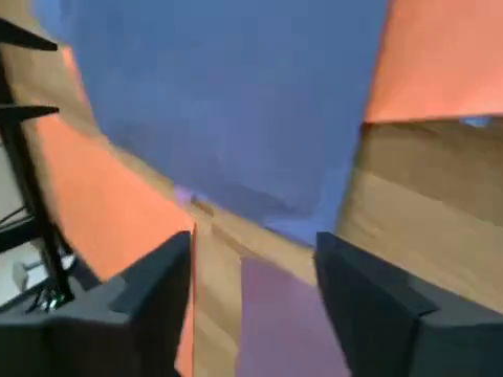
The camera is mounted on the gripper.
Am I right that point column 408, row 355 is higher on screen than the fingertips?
Nope.
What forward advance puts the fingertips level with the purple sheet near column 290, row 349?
Estimated 6.8 cm.
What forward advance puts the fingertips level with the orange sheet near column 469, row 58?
Estimated 0.8 cm.
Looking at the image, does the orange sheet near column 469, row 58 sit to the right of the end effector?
Yep
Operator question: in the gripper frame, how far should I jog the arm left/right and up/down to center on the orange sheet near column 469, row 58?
Shift 6.0 cm right and 5.7 cm up.
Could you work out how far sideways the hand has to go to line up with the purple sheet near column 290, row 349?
Something like 3.1 cm right.
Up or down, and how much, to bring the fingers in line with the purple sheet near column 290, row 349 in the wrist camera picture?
Offset is 11.2 cm down.
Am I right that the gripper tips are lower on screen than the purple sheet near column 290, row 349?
Nope.
